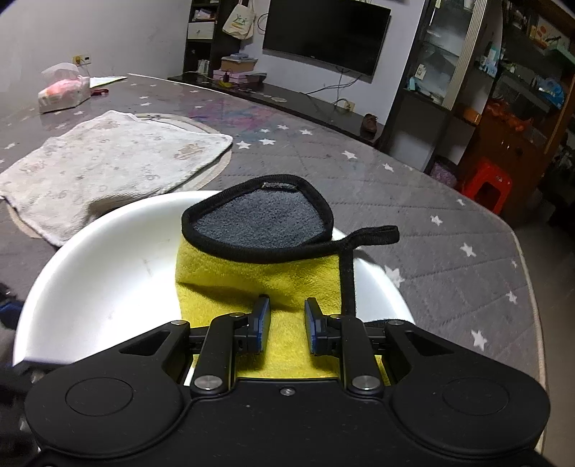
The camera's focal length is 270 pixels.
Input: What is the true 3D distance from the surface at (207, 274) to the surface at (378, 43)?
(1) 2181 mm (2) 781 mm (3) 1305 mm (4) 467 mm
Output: (1)
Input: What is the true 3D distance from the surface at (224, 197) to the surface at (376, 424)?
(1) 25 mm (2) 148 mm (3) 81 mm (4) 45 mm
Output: (2)
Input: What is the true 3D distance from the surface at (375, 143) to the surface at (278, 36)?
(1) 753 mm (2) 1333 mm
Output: (2)
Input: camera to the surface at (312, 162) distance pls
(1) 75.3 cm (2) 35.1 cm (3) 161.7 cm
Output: (2)
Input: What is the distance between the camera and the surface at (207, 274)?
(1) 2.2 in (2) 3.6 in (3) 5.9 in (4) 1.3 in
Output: (3)
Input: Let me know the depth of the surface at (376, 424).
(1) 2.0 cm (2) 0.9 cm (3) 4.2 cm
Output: (3)
